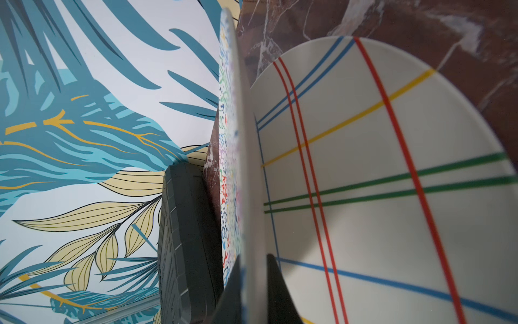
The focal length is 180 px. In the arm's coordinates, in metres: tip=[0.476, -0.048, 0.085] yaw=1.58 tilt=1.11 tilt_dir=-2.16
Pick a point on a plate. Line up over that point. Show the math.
Plate: pixel (391, 188)
Spot straight below the gripper: (336, 239)
Gap right in the picture ≈ 0.036 m
Gap up in the picture ≈ 0.037 m
Picture right, in the arm's axes = (cos(yaw), sin(yaw)) = (cos(1.58), sin(1.58)) = (-0.009, 1.000)
Picture up, in the arm's axes = (-sin(yaw), cos(yaw)) = (-1.000, -0.009)
Move = gap right · picture right + gap up · picture up = 0.036 · (-0.009, 1.000) + 0.037 · (-1.000, -0.009) = (-0.037, 0.036) m
Goal = tip + move = (0.476, -0.048) + (-0.037, 0.036) = (0.439, -0.012) m
Length of the move = √((-0.037)² + 0.036²) = 0.052 m
Lined up already (within 0.02 m)? 0.052 ≥ 0.02, so no
